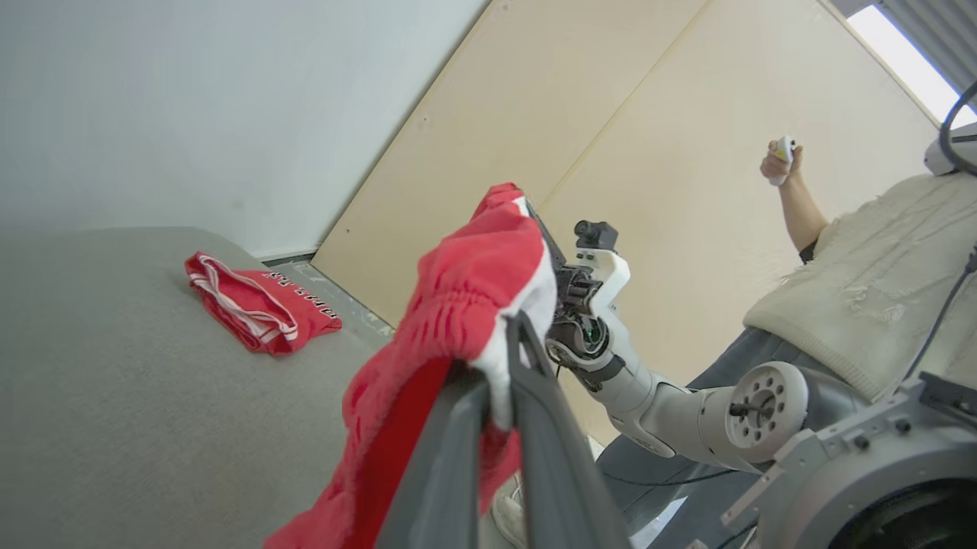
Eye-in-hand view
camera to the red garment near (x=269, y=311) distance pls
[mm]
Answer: 532mm
